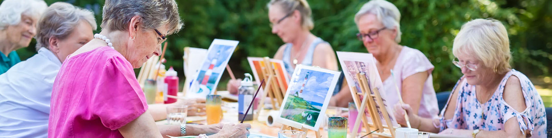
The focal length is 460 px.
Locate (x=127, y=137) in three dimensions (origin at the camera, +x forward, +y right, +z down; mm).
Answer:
(1433, -457, 211)

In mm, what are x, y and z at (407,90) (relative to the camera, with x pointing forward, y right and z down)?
(2848, 809, 130)

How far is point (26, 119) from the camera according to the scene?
222cm

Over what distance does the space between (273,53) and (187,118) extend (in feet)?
18.1

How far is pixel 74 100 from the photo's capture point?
4.75ft

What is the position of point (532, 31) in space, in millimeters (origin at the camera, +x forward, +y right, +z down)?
(8117, 4489, -660)

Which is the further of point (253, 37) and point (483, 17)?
point (253, 37)

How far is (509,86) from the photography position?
221 cm

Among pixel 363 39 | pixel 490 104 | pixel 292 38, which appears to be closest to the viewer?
pixel 490 104

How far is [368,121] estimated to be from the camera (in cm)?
254

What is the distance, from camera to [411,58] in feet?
9.52

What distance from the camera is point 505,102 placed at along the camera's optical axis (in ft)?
7.19

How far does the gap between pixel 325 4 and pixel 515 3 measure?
3194mm

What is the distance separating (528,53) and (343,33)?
2892 millimetres

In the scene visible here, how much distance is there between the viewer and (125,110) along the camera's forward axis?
1.38 metres

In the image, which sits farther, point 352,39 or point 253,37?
point 253,37

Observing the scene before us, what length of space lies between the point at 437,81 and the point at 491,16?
945 mm

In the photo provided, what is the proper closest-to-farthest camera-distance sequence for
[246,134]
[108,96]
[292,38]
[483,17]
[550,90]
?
[108,96], [246,134], [292,38], [483,17], [550,90]

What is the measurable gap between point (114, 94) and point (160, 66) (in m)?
2.42

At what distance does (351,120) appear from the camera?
2.37 metres

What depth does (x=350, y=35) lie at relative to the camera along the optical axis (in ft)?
18.0

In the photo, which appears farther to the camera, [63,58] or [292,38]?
[292,38]

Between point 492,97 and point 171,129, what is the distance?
1.56 m
